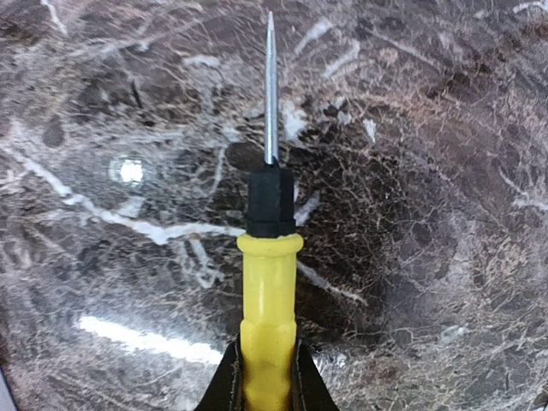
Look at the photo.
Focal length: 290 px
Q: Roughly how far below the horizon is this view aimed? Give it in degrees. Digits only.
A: 89
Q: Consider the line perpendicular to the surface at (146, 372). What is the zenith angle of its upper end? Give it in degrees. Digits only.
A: 0
